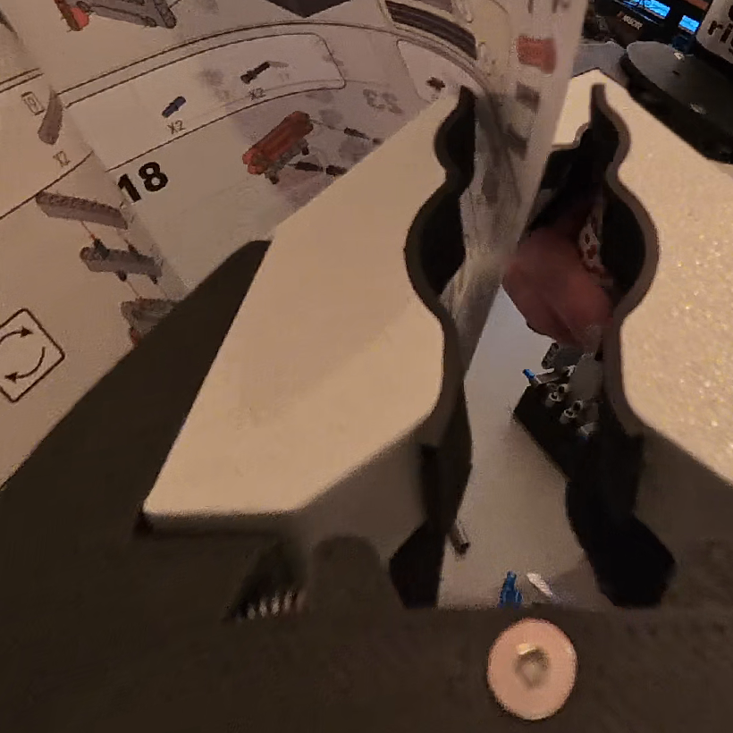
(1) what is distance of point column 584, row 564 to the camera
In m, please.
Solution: ~0.445 metres
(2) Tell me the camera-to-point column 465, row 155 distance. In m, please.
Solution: ~0.120 metres
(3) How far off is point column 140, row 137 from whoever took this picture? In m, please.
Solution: ~0.175 metres
